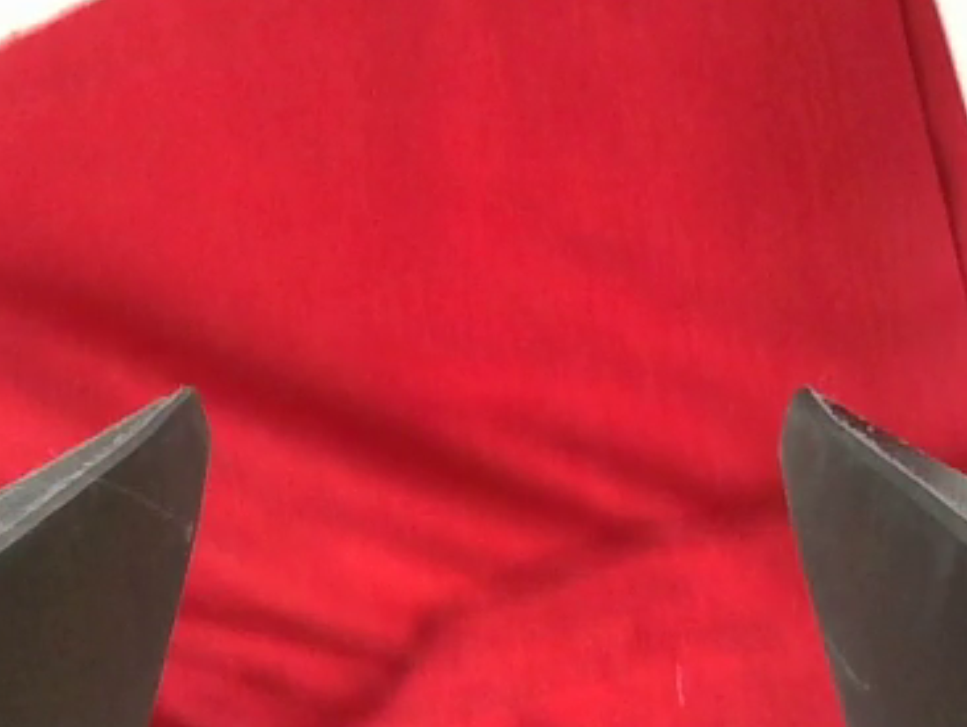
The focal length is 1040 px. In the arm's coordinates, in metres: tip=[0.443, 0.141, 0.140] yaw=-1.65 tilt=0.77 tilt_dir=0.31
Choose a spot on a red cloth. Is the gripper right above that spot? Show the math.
Red cloth: at (545, 146)
Going straight down, the gripper lands at: (661, 284)
Gap right in the image ≈ -0.031 m
Gap up in the image ≈ 0.035 m
Image right, in the arm's axes = (cos(yaw), sin(yaw)) = (cos(-1.65), sin(-1.65)) = (-0.079, -0.997)
Image up, in the arm's axes = (-sin(yaw), cos(yaw)) = (0.997, -0.079)
Move = gap right × image right + gap up × image up = -0.031 × (-0.079, -0.997) + 0.035 × (0.997, -0.079) = (0.037, 0.028) m
Target = tip + move = (0.443, 0.141) + (0.037, 0.028) = (0.480, 0.169) m
Distance to move = √(0.037² + 0.028²) = 0.046 m
Lined up (within 0.02 m)? 0.046 ≥ 0.02, so no
